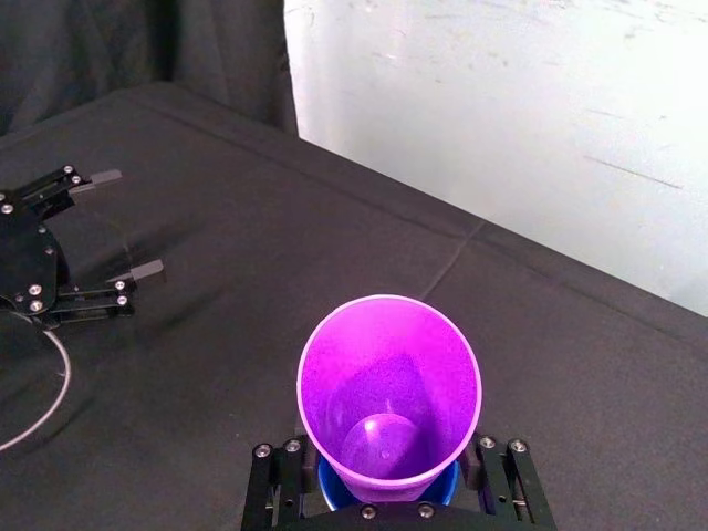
Please compare the purple cup at (388, 388) and the spot at pixel (646, 308) and say which is nearer to the camera.
The purple cup at (388, 388)
What distance is the spot at pixel (245, 486) from the camera at?
Approximately 0.279 m
Distance from the spot at pixel (644, 218) to the purple cup at (388, 388)?
Approximately 0.576 m
I'd like the distance from the camera to the spot at pixel (344, 408).
Approximately 0.189 m
Estimate the true distance between the spot at pixel (646, 308) and the spot at pixel (344, 408).
Approximately 0.309 m
the depth at the spot at pixel (644, 218)?
Approximately 0.601 m
How far is the spot at pixel (370, 149) from me, looking through this camera?
Approximately 0.879 m
